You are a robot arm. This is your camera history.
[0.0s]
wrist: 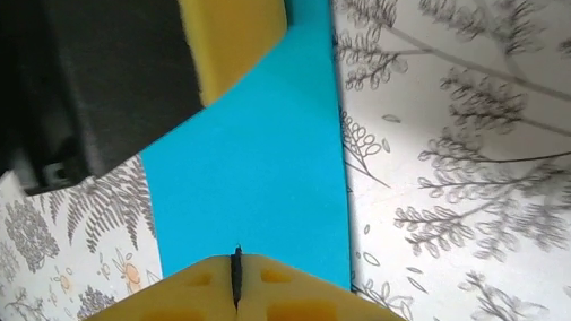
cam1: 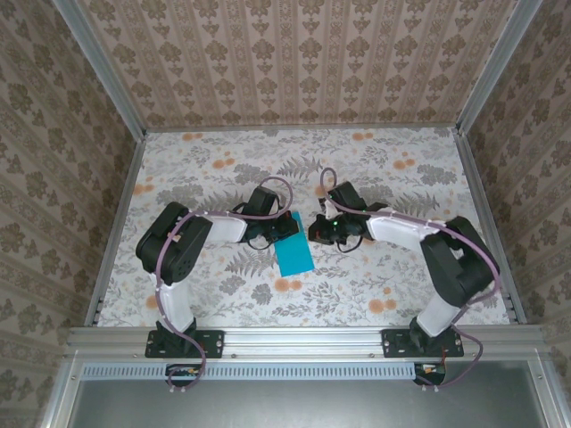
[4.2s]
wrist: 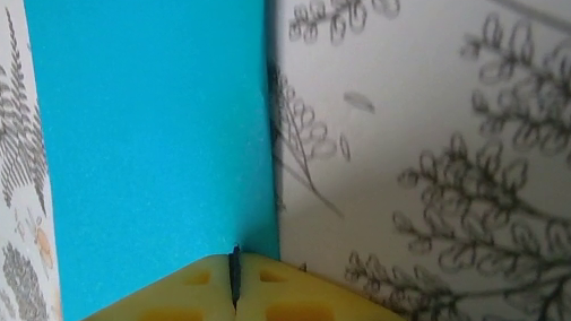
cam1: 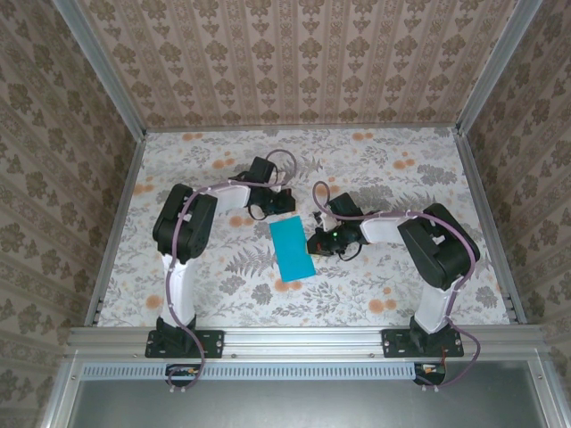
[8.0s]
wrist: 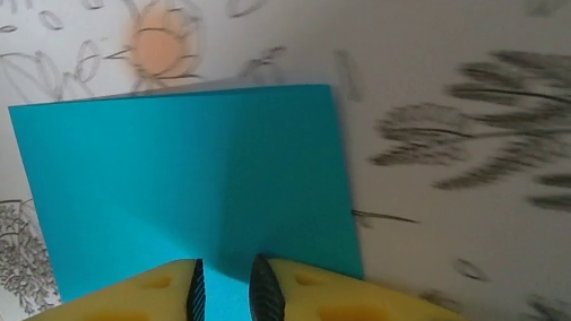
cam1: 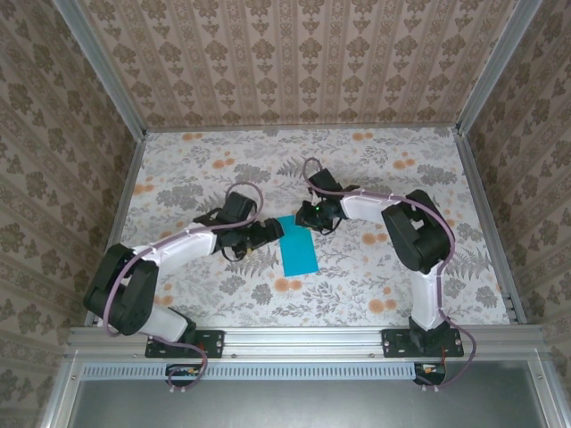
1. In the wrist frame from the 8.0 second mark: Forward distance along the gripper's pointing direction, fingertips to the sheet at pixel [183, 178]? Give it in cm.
Approx. 1.2 centimeters
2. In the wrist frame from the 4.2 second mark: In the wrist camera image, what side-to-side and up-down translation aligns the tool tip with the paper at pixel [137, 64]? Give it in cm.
Left by 2.2 centimeters / up by 3.8 centimeters
